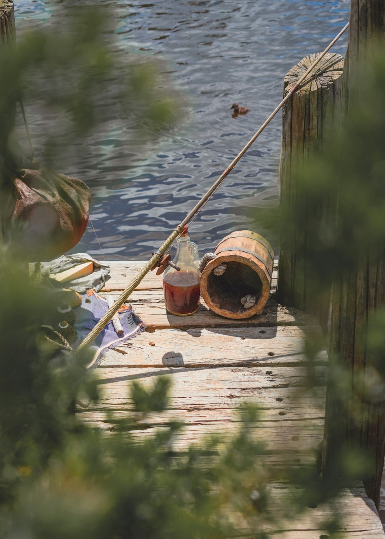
**I'd like to know which is nearer the camera: the spot at pixel (106, 449) or the glass jug located at (183, 278).**
the spot at pixel (106, 449)

**From the wooden bucket located at (239, 275), how far is the glass jug located at (183, 278)?**
0.25 m

**Say which is more distant from the camera: the spot at pixel (79, 47) or the wooden bucket located at (239, 275).**
the wooden bucket located at (239, 275)

